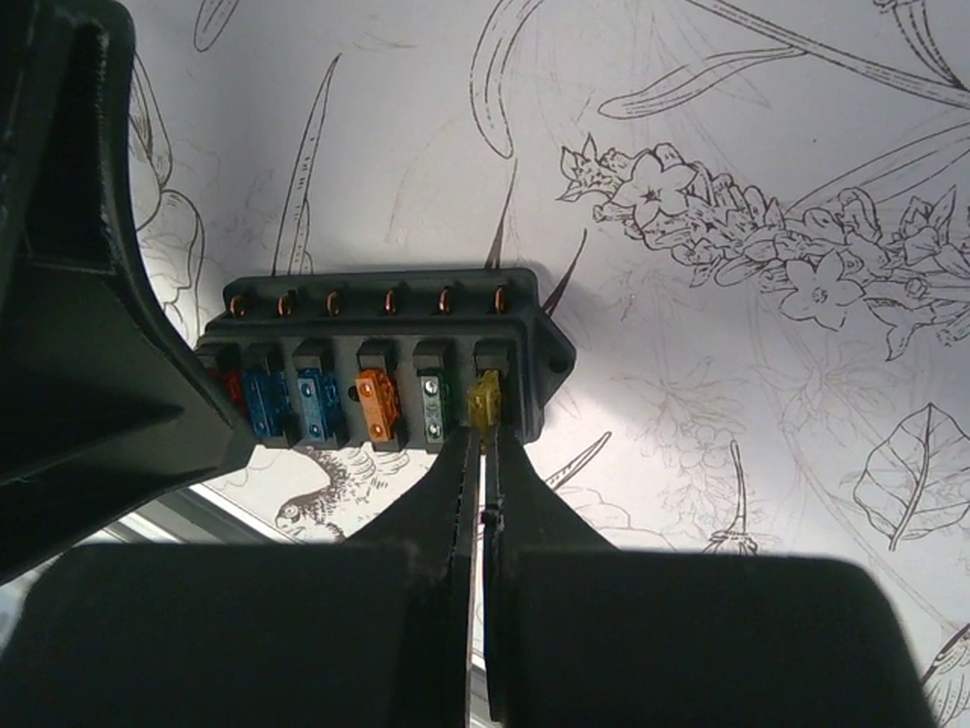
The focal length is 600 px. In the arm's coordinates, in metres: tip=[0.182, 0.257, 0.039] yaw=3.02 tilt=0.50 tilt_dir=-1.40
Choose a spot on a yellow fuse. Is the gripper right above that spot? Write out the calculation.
Yellow fuse: pixel (482, 395)
Going straight down, the gripper lands at: (490, 377)
Offset right in the image ~ 0.004 m
Offset up in the image ~ 0.013 m (as if seen from straight overhead; perspective puts the point's pixel below the landing spot)
Image right, in the arm's axes = (cos(yaw), sin(yaw)) = (cos(3.02), sin(3.02)) = (-0.993, 0.121)
Image up, in the arm's axes = (-sin(yaw), cos(yaw)) = (-0.121, -0.993)
Move = offset right * image right + offset up * image up = 0.004 * (-0.993, 0.121) + 0.013 * (-0.121, -0.993) = (-0.006, -0.012) m
New position = tip + move = (0.182, 0.257) + (-0.006, -0.012) = (0.176, 0.245) m
Distance to move = sqrt((-0.006)**2 + (-0.012)**2) = 0.013 m
Lined up (within 0.02 m)? 0.013 < 0.02, so yes
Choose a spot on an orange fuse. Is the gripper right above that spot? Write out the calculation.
Orange fuse: pixel (375, 387)
Going straight down, the gripper lands at: (490, 377)
Offset right in the image ~ -0.024 m
Offset up in the image ~ 0.012 m
Image right, in the arm's axes = (cos(yaw), sin(yaw)) = (cos(3.02), sin(3.02)) = (-0.993, 0.121)
Image up, in the arm's axes = (-sin(yaw), cos(yaw)) = (-0.121, -0.993)
Move = offset right * image right + offset up * image up = -0.024 * (-0.993, 0.121) + 0.012 * (-0.121, -0.993) = (0.022, -0.015) m
New position = tip + move = (0.182, 0.257) + (0.022, -0.015) = (0.204, 0.242) m
Distance to move = sqrt(0.022**2 + (-0.015)**2) = 0.027 m
Lined up (within 0.02 m)? 0.027 >= 0.02, so no
